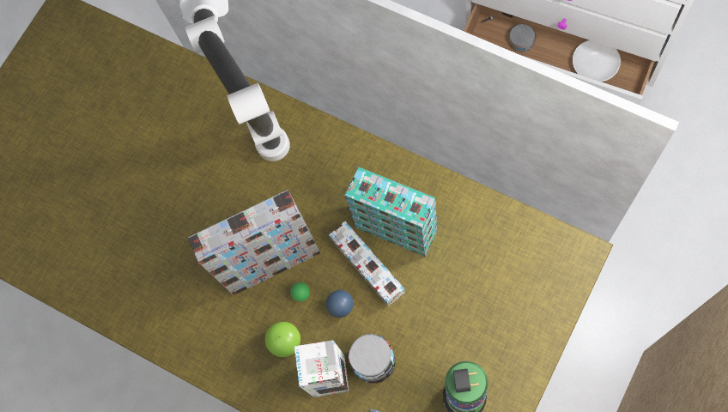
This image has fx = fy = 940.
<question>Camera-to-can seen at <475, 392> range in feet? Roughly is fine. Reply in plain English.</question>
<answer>By my estimate, the can seen at <475, 392> is 5 ft from the camera.</answer>
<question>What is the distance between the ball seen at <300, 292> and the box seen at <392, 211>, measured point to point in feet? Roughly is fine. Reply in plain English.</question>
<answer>The direct distance between the ball seen at <300, 292> and the box seen at <392, 211> works out to 1 ft.</answer>
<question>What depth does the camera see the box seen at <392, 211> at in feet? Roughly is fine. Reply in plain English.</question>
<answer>The distance from the camera to the box seen at <392, 211> comes out to 6 ft.</answer>
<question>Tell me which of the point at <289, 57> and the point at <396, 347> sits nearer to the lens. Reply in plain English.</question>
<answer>The nearer to the camera, of the point at <289, 57> and the point at <396, 347>, is the point at <396, 347>.</answer>
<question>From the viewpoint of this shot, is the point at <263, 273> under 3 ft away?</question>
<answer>No</answer>
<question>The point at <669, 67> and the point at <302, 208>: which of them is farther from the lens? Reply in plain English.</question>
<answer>Seen from the camera, of the point at <669, 67> and the point at <302, 208> the further one is the point at <669, 67>.</answer>
